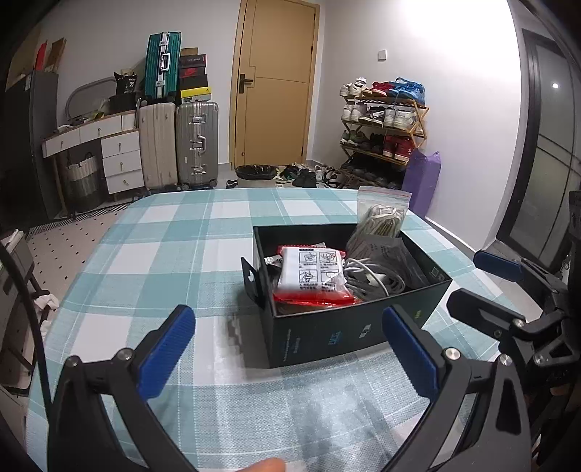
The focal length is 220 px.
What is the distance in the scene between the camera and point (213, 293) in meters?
0.24

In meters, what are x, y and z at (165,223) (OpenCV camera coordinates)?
(-0.227, -0.032, 0.363)

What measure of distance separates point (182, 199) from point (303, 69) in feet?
7.93

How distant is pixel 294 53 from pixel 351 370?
2.74 meters

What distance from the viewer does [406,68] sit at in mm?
1143

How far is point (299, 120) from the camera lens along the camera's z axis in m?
2.32

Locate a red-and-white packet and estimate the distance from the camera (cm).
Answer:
(313, 271), 17.3 cm

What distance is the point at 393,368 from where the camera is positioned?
171 millimetres

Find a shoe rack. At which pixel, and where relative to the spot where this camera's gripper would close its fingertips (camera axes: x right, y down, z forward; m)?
(385, 127), offset (0.642, -0.795, 1.124)

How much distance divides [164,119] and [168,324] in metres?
1.81

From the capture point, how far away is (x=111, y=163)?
4.209 ft

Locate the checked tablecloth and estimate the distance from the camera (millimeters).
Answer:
[163, 254], 287 millimeters

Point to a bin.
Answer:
[253,174]

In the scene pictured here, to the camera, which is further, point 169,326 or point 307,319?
point 307,319

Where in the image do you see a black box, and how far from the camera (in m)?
(327,331), 0.154 m

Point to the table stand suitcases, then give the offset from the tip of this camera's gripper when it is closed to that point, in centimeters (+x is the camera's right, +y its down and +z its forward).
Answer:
[178,145], offset (-88.3, -79.8, 138.0)

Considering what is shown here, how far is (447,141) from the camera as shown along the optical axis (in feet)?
3.58

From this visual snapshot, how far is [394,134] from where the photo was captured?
127.3 centimetres

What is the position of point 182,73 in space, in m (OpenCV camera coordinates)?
(-0.875, -1.382, 1.287)

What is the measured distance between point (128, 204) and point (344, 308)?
191.7 centimetres

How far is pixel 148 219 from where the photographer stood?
1.226ft

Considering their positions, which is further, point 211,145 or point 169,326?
point 211,145

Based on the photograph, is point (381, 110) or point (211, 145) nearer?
point (381, 110)
